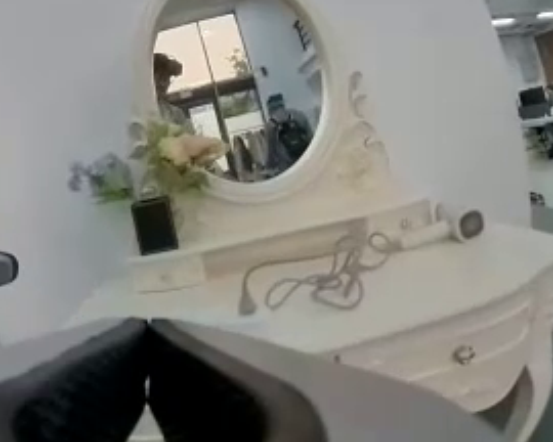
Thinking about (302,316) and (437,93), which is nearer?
(302,316)

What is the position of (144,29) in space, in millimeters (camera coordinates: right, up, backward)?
(-316, 507, -665)

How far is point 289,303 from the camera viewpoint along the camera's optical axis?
0.590 metres

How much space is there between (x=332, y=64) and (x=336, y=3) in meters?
0.187

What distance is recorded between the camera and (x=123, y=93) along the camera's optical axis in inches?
28.01

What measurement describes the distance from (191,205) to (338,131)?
0.434m

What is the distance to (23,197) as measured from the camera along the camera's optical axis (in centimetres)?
71.5

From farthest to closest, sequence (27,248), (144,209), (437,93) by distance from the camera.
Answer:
(437,93)
(27,248)
(144,209)

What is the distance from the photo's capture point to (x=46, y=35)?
627 mm

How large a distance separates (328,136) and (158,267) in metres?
0.547

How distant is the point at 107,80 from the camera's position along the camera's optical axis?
2.282 ft

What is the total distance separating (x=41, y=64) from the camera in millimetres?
644

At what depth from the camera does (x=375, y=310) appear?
1.746 ft

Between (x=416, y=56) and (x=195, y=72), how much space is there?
0.644m

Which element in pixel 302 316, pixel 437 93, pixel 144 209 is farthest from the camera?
pixel 437 93

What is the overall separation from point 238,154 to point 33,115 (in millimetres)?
626

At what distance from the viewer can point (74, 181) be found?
0.635m

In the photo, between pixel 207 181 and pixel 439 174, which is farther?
pixel 439 174

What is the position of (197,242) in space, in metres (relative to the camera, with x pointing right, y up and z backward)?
(-0.184, -0.055, -0.737)

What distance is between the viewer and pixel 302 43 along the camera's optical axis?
82.2 cm

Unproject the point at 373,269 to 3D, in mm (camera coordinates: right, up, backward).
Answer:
(197, -97, -670)

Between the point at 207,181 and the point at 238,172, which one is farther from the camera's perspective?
the point at 238,172

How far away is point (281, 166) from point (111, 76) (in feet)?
1.766
